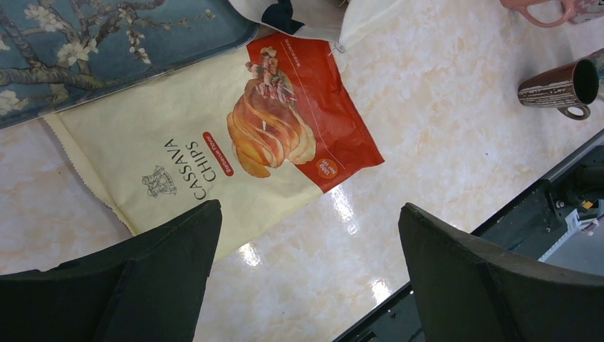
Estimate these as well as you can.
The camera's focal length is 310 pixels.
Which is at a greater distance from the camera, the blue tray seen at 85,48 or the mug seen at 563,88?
The mug.
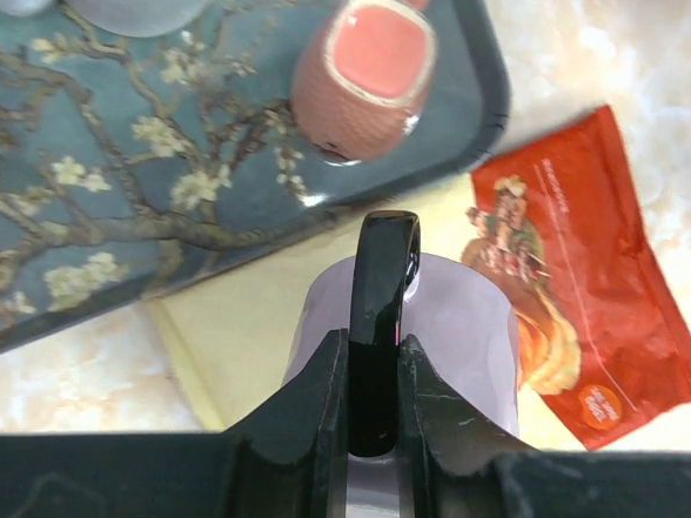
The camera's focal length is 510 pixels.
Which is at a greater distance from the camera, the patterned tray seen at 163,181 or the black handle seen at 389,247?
The patterned tray.
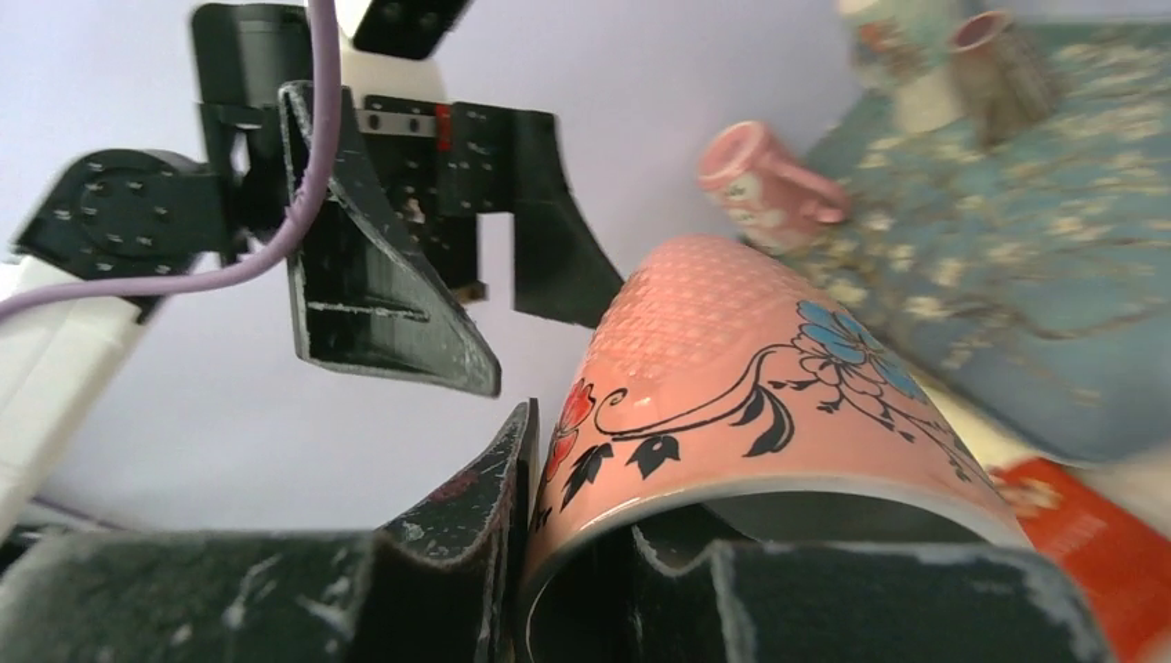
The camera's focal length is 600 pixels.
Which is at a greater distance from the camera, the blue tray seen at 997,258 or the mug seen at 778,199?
The mug.
